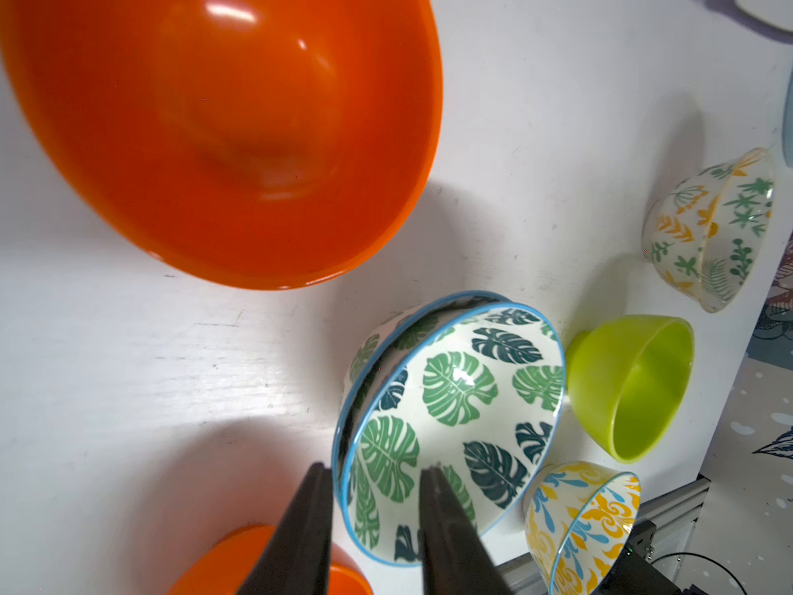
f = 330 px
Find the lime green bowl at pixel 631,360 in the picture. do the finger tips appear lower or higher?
In the picture, the finger tips appear lower than the lime green bowl at pixel 631,360.
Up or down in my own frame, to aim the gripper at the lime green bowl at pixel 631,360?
In the gripper frame, the vertical direction toward the lime green bowl at pixel 631,360 is down.
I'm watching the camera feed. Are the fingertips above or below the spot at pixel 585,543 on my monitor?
In the image, the fingertips are above the spot at pixel 585,543.
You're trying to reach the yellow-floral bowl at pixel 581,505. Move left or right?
Going by the photo, right.
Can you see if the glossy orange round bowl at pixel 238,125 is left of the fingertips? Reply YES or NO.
YES
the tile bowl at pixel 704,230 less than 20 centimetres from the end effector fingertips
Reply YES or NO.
NO
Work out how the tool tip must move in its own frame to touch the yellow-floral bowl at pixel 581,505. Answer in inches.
Shift 6.1 inches right, 6.4 inches down and 3.8 inches forward.
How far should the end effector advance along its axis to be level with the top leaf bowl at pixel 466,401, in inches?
Something like 3.5 inches.
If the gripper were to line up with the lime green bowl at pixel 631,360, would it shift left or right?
I'm going with right.
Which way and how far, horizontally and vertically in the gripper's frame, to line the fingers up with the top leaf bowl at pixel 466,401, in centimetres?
To center the top leaf bowl at pixel 466,401 on the tool axis, the gripper moves 5.2 centimetres right and 5.7 centimetres down.
